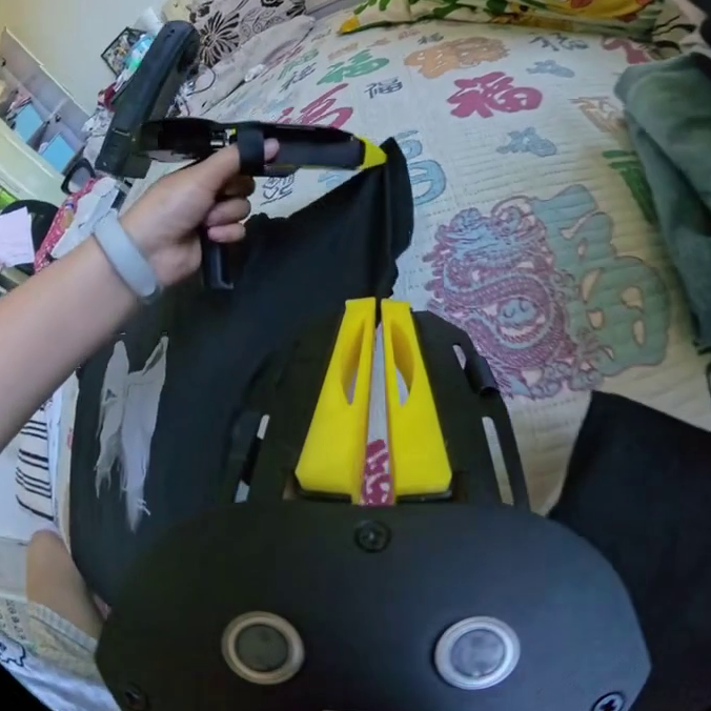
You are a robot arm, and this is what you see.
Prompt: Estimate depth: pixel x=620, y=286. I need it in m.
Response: 0.191

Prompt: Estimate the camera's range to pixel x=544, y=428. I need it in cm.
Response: 19.5

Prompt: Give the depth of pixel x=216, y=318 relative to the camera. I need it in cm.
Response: 36.8

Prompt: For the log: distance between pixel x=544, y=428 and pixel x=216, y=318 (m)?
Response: 0.383

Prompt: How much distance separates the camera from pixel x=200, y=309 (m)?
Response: 0.389

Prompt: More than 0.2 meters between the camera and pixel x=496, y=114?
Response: Yes

